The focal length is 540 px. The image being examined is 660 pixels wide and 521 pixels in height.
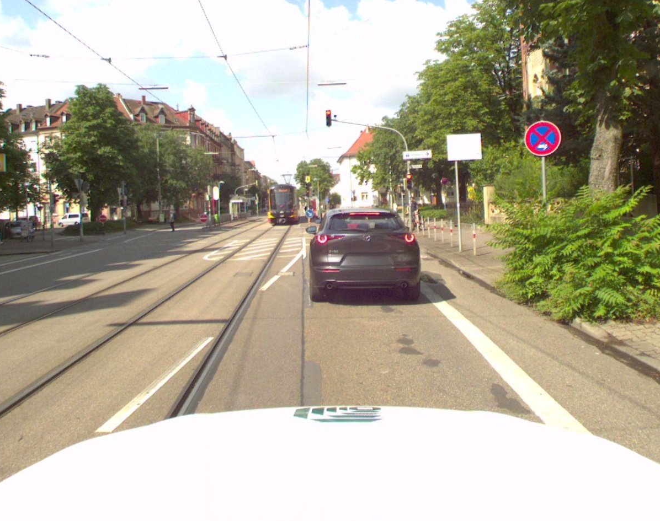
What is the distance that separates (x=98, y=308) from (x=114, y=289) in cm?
224

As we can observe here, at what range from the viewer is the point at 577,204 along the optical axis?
7.42 meters

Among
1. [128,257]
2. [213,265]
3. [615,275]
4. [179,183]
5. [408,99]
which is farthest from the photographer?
[179,183]

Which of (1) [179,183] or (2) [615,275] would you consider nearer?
(2) [615,275]

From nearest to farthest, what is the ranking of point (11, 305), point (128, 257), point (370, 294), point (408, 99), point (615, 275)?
point (615, 275) < point (370, 294) < point (11, 305) < point (128, 257) < point (408, 99)

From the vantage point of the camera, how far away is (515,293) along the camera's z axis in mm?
8926

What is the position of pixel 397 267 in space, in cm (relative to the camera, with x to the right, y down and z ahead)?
(102, 8, 822)

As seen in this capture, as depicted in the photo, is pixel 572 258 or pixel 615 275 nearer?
pixel 615 275

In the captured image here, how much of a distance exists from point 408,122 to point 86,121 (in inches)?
1112

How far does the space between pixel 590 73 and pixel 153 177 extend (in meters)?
51.7

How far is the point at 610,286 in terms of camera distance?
6946mm

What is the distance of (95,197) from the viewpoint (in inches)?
1870

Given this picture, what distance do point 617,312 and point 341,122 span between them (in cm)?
2236

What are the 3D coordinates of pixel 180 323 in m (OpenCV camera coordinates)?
(-1.99, 0.80, 7.27)

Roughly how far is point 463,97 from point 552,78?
20.7m

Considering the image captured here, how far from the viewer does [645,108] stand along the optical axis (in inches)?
448

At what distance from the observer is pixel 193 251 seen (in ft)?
66.5

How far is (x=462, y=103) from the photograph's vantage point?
32.2m

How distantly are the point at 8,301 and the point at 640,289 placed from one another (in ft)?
34.1

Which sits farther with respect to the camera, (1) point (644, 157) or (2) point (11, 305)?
(1) point (644, 157)

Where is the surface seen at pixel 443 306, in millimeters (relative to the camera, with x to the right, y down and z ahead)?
(1720, 656, 8235)

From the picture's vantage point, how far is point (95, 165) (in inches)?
1847

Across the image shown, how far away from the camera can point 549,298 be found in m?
7.82
